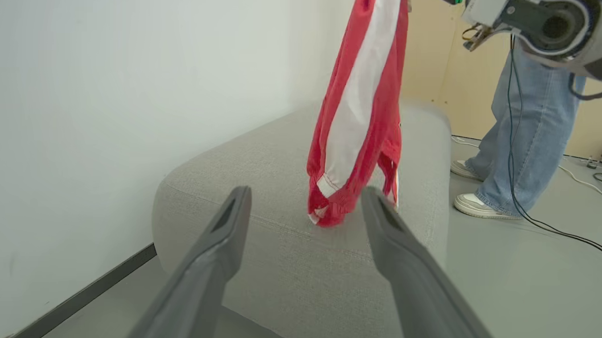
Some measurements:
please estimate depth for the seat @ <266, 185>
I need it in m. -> about 0.509 meters
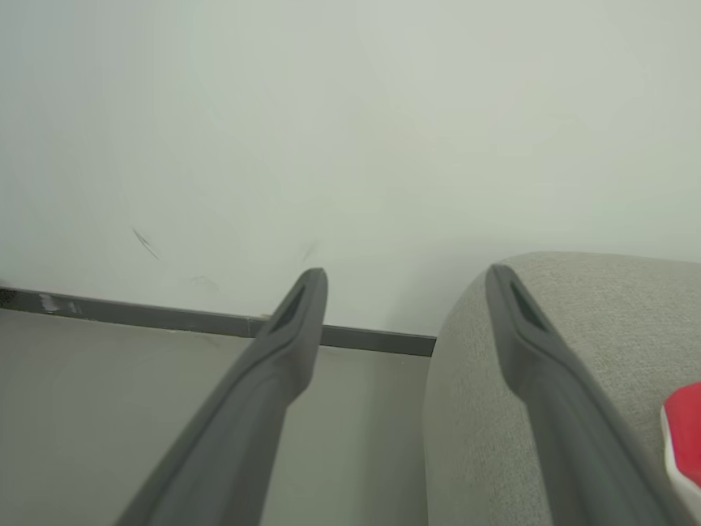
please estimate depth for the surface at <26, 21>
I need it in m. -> about 0.555 meters
